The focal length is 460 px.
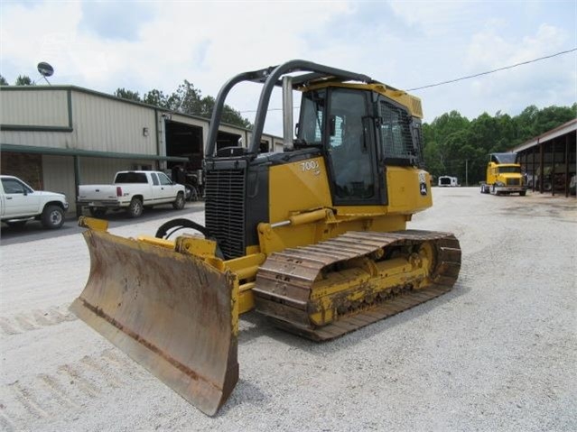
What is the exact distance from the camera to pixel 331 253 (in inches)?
186

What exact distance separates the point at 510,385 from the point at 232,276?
230cm

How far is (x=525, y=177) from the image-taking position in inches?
1323

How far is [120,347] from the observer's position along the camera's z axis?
4344mm

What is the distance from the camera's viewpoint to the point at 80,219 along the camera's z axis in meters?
5.33

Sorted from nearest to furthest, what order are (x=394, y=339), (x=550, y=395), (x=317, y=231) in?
(x=550, y=395), (x=394, y=339), (x=317, y=231)

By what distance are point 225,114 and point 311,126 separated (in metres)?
57.5

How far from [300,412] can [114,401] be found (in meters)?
1.36

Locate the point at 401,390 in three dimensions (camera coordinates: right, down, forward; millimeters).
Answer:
(859, 1326, 3529)

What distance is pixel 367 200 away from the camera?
606 cm

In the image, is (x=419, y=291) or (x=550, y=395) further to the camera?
(x=419, y=291)

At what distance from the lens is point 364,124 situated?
5.93 m

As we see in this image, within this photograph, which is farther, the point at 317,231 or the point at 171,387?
the point at 317,231

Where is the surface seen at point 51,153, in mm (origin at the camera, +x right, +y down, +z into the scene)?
(-8772, -2310, 17203)

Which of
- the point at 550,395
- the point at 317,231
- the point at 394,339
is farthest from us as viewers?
the point at 317,231

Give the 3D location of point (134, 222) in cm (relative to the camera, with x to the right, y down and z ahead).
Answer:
(-532, 22, 1600)

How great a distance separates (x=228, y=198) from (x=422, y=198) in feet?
10.3

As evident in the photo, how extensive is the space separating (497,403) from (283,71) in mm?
3705

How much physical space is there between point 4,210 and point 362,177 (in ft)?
36.9

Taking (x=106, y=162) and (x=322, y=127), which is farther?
(x=106, y=162)

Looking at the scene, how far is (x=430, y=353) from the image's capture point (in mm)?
4195

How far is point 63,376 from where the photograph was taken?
12.5 feet

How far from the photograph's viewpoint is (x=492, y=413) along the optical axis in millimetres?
3174
